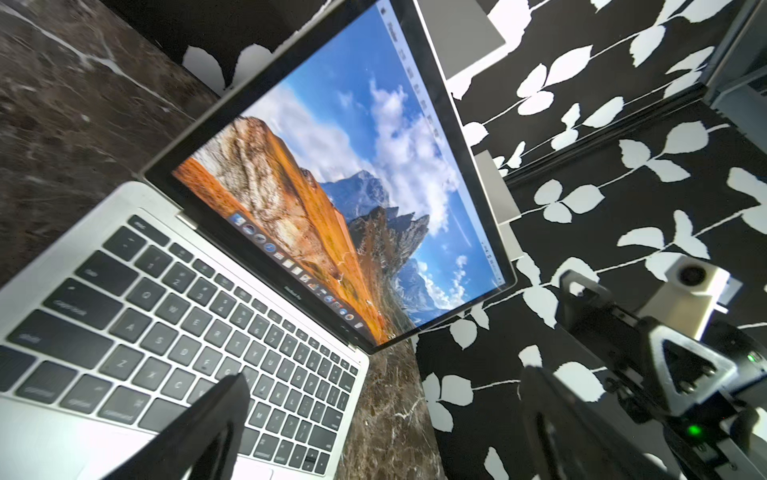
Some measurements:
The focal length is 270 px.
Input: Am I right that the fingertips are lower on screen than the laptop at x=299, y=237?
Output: Yes.
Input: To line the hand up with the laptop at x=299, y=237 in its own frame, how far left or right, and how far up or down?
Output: Left: 67 millimeters; down: 21 millimeters.
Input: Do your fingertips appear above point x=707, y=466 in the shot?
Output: Yes.
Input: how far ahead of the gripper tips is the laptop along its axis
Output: 146 millimeters.
